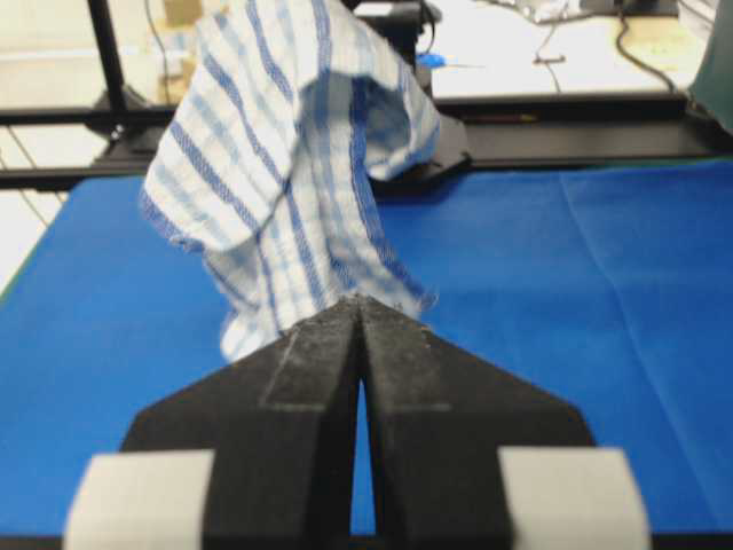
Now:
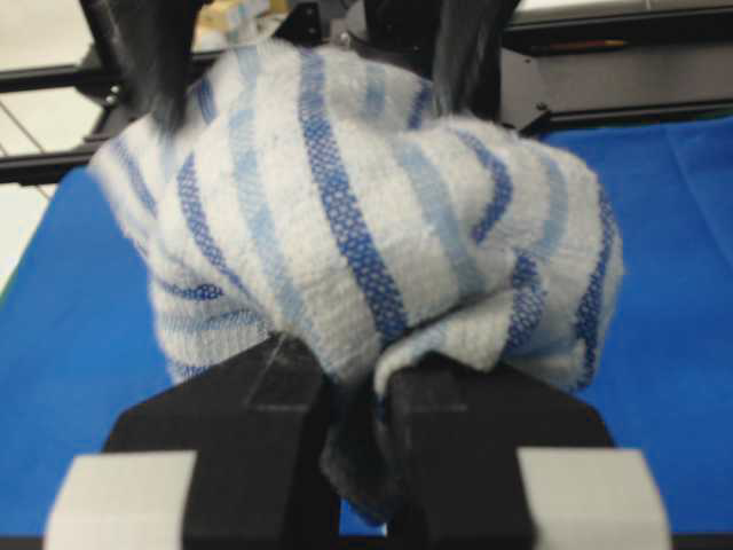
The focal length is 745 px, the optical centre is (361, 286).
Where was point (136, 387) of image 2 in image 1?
[134, 328]
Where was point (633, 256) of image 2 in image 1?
[526, 256]
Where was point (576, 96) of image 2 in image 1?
[495, 152]
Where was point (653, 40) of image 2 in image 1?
[559, 117]
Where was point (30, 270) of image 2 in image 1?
[47, 250]
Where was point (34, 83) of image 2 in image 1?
[51, 119]
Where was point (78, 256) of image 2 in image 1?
[87, 241]
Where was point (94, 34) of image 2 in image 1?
[108, 83]
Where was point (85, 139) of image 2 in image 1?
[95, 160]
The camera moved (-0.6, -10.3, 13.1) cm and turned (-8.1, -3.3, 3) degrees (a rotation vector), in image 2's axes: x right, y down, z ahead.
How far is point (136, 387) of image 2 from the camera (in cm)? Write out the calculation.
In image 1: (134, 328)
Lens distortion: small
With the camera's turn undone = (134, 328) rotated by (8.1, 3.3, -3) degrees = (180, 233)
Shift in y = 233 - 387 = -154 px
Pixels from centre = 233 - 286 = -53 px
Depth = (focal length * move down - pixels from centre * move ahead) / shift = (745 * (-10.3) - (-53) * 13.1) / (-154) = (-7673.5 - (-694.3)) / (-154) = -6979.2 / (-154) = 45.3 cm
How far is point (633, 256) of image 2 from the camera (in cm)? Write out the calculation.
In image 1: (526, 256)
Lens distortion: small
With the camera's turn undone = (526, 256) rotated by (8.1, 3.3, -3) degrees = (570, 138)
Shift in y = 138 - 256 = -118 px
Pixels from centre = 138 - 286 = -148 px
Depth = (focal length * move down - pixels from centre * move ahead) / shift = (745 * (-10.3) - (-148) * 13.1) / (-118) = (-7673.5 - (-1938.8)) / (-118) = -5734.7 / (-118) = 48.6 cm
